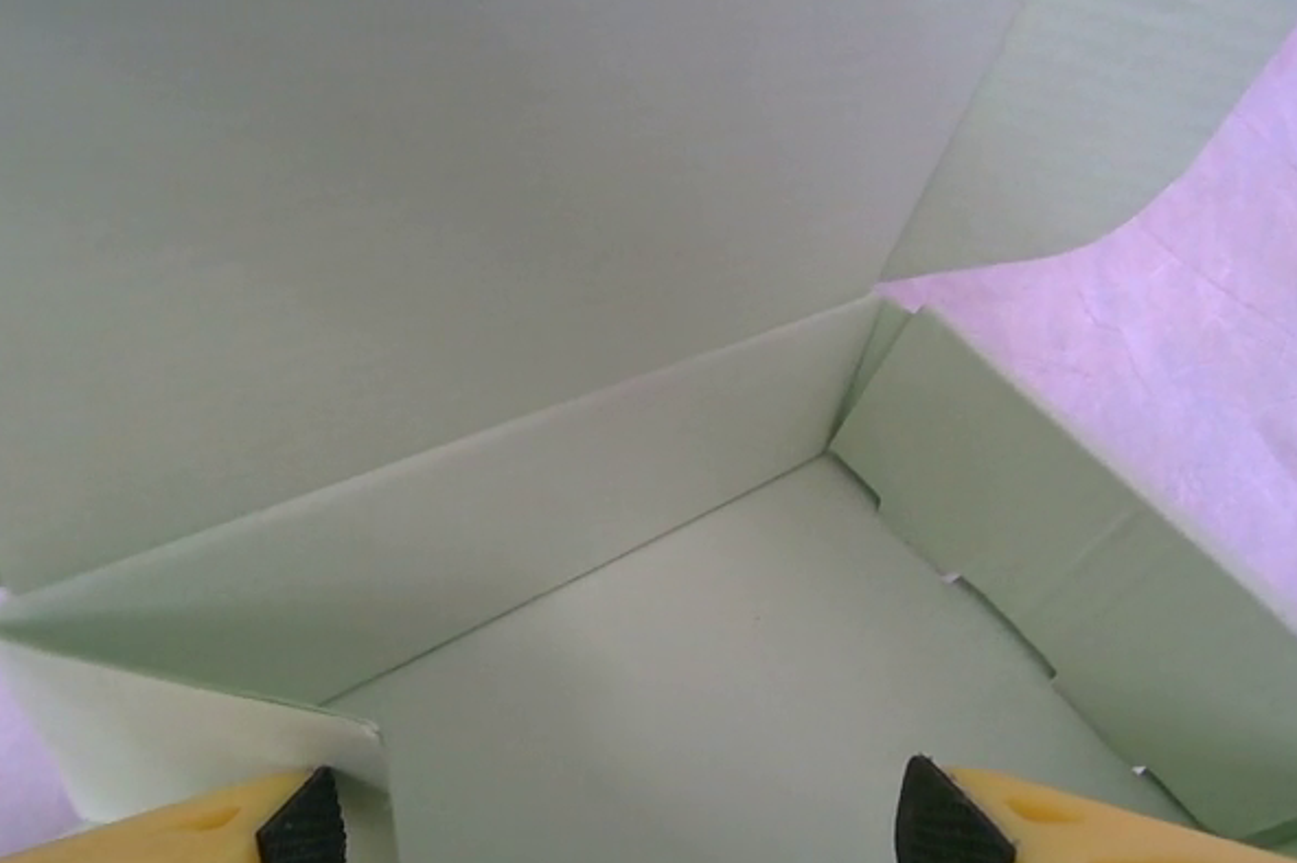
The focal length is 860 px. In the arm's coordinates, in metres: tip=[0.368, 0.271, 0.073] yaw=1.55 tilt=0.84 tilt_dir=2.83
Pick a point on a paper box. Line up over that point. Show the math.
Paper box: pixel (388, 318)
Going straight down, the gripper lands at: (515, 808)
Error right in the picture ≈ -0.029 m
Error up in the picture ≈ 0.050 m
Picture right, in the arm's axes = (cos(yaw), sin(yaw)) = (cos(1.55), sin(1.55)) = (0.021, 1.000)
Picture up, in the arm's axes = (-sin(yaw), cos(yaw)) = (-1.000, 0.021)
Move = error right × picture right + error up × picture up = -0.029 × (0.021, 1.000) + 0.050 × (-1.000, 0.021) = (-0.051, -0.028) m
New position = tip + move = (0.368, 0.271) + (-0.051, -0.028) = (0.317, 0.243) m
Distance to move = √((-0.051)² + (-0.028)²) = 0.058 m
Lined up before moving (within 0.02 m)? 0.058 ≥ 0.02, so no
